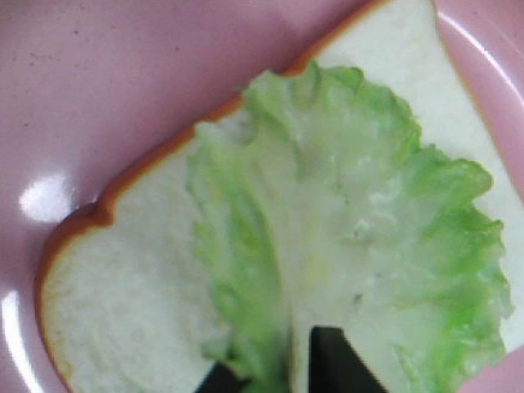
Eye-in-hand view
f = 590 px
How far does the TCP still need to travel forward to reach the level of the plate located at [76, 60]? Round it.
6 cm

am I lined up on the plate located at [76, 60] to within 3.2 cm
no

